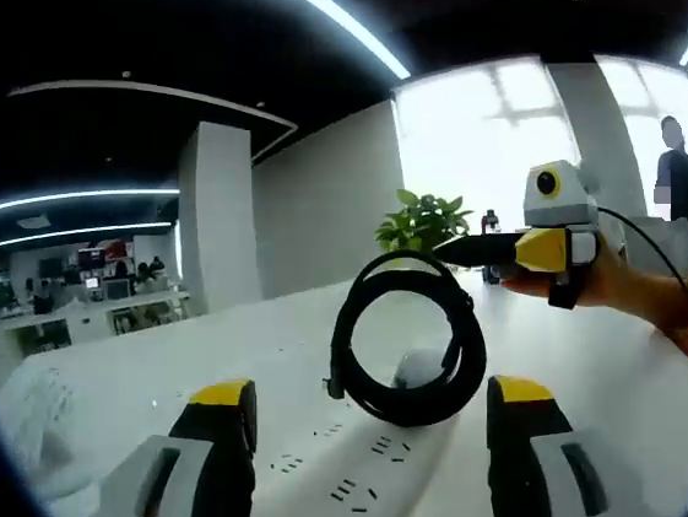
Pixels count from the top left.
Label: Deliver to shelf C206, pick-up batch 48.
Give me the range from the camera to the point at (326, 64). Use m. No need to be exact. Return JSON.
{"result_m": 2.1}
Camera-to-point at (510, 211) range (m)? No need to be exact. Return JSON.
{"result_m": 1.8}
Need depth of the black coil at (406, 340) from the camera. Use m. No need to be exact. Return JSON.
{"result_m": 0.4}
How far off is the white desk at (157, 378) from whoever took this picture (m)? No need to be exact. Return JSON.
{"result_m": 0.3}
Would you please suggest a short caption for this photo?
Coiled cable standing on an office table
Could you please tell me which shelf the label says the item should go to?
The label says it should go to shelf C206.
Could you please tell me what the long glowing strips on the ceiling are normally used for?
Lighting the room
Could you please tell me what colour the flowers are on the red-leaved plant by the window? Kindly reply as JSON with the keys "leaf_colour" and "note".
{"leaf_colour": "green", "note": "The plant's leaves are green, not red, and no flowers are plainly visible on it."}
